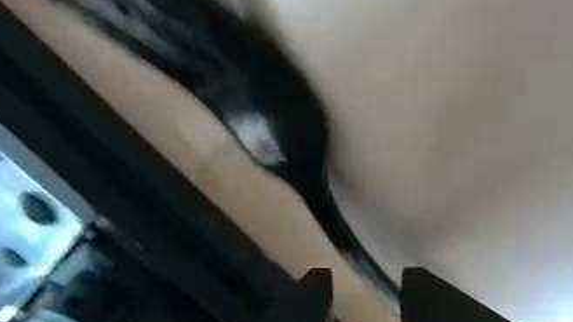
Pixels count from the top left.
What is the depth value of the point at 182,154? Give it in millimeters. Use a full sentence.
In camera coordinates, the point at 182,154 has a depth of 132mm.

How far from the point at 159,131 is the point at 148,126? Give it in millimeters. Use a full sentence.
The straight-line distance between the point at 148,126 and the point at 159,131 is 3mm.

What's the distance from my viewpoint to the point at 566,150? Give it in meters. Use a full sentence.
The estimated depth of the point at 566,150 from the camera is 0.084m.

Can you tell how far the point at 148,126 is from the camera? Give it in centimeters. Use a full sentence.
The point at 148,126 appears at a camera distance of 13.0cm.

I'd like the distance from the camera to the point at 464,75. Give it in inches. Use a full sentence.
Measured from the camera, the point at 464,75 is 3.3in away.

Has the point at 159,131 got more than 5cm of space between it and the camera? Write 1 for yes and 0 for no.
1

